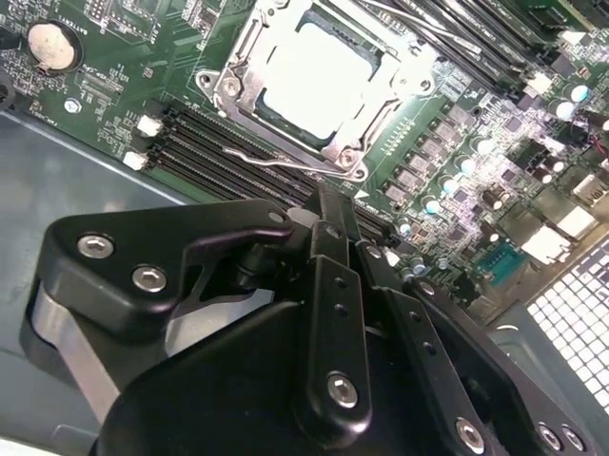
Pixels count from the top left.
Need depth of the spot at pixel (314,125) from the camera. A rough figure will do. Say it as you would aloud.
One hundred ninety-two millimetres

Need depth of the spot at pixel (142,179) from the camera. A rough figure will do. Say it as you would aloud.
Two hundred eight millimetres

Need depth of the spot at pixel (362,344) from the camera. A rough figure will do. Say it as you would aloud.
Seventy-six millimetres

Need depth of the spot at pixel (38,173) from the camera. A rough figure will do. Say it as you would aloud.
One hundred ninety-six millimetres

Need depth of the spot at pixel (536,167) from the camera. A rough figure will do. Say it as you would aloud.
Two hundred one millimetres

Need depth of the spot at pixel (403,401) from the camera. A rough figure will do. Say it as you would aloud.
Seventy-five millimetres

